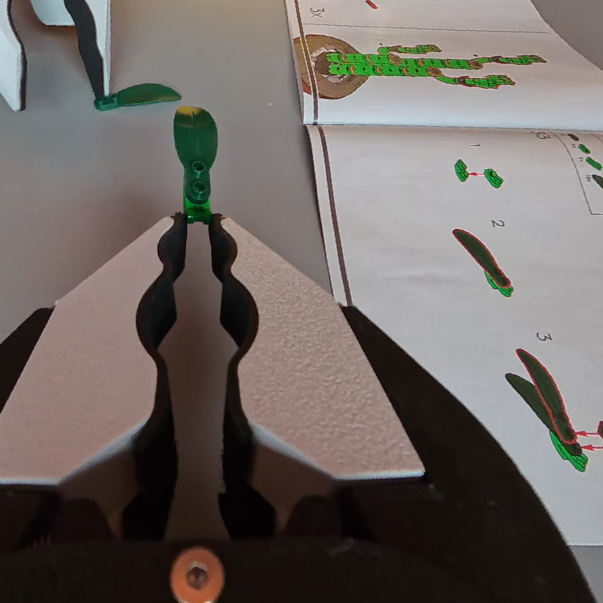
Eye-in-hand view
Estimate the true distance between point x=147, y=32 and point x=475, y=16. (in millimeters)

Around 225 mm.

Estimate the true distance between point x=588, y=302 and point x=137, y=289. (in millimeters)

Around 198 mm.

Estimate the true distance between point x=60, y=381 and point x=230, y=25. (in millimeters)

Around 290 mm.

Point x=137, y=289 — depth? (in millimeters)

Around 95 mm.

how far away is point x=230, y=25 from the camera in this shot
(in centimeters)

Around 28.6 cm.

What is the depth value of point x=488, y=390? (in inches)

Around 7.6 in.

